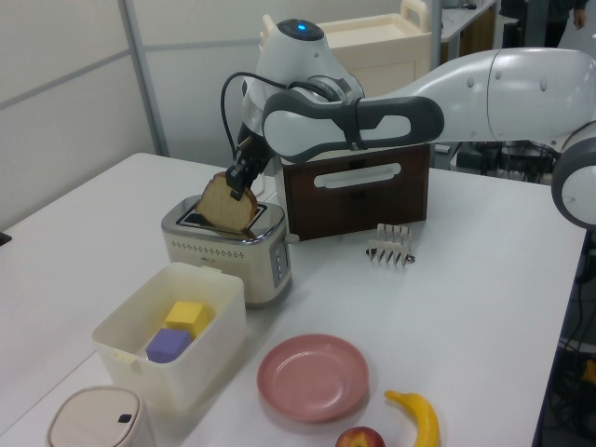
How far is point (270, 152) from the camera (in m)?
0.959
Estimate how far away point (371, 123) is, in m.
0.710
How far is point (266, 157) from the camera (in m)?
0.966
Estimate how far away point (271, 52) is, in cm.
82.4
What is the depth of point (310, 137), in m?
0.756
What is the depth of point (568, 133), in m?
0.657
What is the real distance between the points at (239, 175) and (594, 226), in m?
0.558
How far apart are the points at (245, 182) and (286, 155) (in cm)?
24.5
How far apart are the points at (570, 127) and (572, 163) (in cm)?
6.4
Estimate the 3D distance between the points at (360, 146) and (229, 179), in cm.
32.6
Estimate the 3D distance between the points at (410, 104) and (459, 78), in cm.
6.5
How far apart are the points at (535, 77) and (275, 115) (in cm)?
32.4
